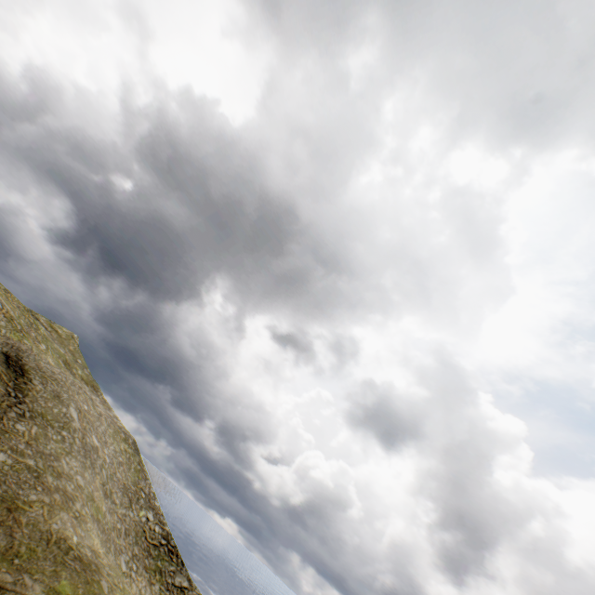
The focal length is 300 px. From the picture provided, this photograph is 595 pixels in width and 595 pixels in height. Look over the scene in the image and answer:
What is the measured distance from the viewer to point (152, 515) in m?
37.6

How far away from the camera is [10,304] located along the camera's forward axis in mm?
39312

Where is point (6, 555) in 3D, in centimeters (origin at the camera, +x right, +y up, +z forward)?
(-1476, -1310, 1511)

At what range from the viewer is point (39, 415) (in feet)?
85.4

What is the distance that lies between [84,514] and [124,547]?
11929mm

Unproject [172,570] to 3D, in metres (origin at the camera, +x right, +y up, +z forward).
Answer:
(-14.32, -31.24, 34.06)

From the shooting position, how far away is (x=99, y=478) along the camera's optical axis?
2980 cm

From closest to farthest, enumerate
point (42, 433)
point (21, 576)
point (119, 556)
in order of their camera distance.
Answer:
point (21, 576)
point (42, 433)
point (119, 556)

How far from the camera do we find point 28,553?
15906 millimetres

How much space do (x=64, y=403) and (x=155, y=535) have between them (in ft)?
66.2

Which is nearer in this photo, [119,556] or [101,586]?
[101,586]

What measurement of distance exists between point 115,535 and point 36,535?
16.3 m

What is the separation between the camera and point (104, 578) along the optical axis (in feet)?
60.0

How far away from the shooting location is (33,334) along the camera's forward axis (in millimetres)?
40688

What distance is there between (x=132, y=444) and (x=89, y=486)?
1980 centimetres

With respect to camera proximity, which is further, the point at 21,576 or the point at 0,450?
the point at 0,450

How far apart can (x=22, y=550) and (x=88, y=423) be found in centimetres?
1906

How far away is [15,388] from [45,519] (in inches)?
525

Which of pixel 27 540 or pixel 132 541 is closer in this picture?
pixel 27 540

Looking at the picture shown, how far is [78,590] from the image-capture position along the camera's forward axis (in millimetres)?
15945

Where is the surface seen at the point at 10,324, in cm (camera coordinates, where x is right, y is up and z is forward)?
(-3305, -316, 3428)

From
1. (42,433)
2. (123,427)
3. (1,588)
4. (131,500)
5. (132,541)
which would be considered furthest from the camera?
(123,427)

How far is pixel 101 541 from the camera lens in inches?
959
